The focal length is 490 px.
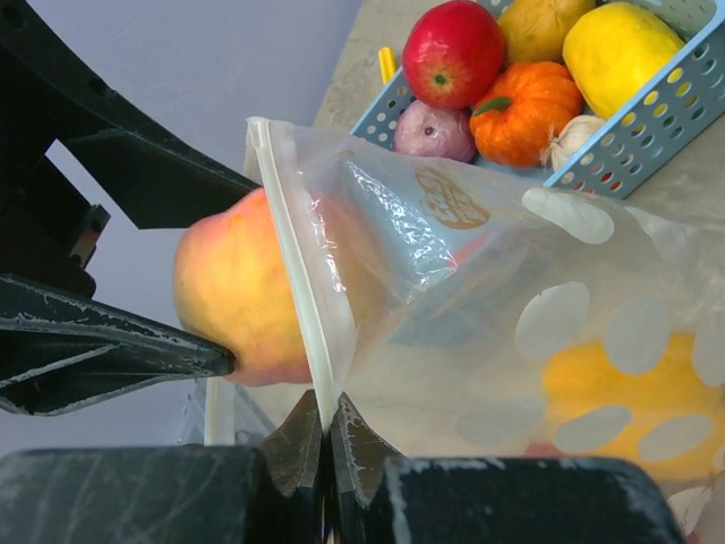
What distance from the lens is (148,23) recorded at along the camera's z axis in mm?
580

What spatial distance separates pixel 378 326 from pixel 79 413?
2.202ft

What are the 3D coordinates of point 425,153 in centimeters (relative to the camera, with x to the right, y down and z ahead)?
(5.5, -10.4, 43.9)

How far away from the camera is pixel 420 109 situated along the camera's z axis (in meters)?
0.441

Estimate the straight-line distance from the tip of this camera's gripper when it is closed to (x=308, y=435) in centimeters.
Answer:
4.6

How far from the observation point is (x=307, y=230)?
0.415 ft

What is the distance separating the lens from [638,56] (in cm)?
30.7

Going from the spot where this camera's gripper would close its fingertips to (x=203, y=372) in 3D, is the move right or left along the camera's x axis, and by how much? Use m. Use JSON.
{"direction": "left", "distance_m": 0.042}

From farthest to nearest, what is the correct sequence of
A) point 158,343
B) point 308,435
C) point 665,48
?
point 665,48
point 158,343
point 308,435

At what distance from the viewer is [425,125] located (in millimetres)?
437

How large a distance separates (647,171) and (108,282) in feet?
2.002

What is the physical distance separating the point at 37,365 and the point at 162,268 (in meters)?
0.541

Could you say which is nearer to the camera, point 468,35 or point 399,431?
point 399,431

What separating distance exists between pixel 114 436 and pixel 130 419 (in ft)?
0.106

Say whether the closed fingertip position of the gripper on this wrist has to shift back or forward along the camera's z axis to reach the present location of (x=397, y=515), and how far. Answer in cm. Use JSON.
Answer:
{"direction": "back", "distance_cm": 11.3}

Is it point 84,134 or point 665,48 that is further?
point 665,48

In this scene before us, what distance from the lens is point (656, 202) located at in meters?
0.336

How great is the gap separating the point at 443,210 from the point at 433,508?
131 mm

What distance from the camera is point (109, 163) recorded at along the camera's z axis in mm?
187

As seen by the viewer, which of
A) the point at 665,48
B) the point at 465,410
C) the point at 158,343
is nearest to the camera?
the point at 158,343

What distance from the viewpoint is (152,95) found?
1.981 feet

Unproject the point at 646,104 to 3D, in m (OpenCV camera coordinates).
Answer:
(0.158, -0.093, 0.283)

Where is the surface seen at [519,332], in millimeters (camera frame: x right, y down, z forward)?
(54, 21, 174)

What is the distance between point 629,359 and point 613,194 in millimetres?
179

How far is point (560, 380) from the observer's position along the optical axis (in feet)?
0.617

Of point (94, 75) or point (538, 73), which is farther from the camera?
point (538, 73)

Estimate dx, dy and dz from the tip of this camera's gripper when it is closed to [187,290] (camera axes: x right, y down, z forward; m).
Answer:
(-0.048, -0.032, 0.017)
